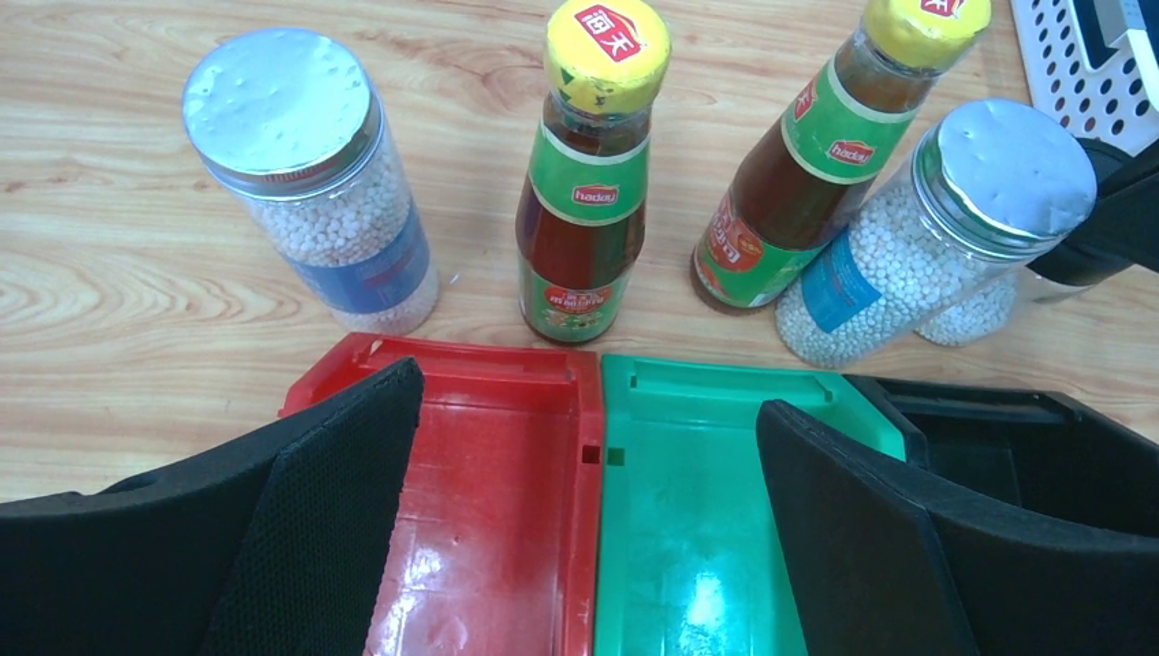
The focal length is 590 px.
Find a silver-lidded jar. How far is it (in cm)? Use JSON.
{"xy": [308, 179], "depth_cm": 18.0}
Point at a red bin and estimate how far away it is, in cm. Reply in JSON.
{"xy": [479, 466], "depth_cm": 29.5}
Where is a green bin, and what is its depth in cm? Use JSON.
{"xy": [711, 479], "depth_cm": 30.2}
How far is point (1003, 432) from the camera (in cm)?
29.7
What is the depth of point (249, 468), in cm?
8.0
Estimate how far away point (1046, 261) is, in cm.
26.5
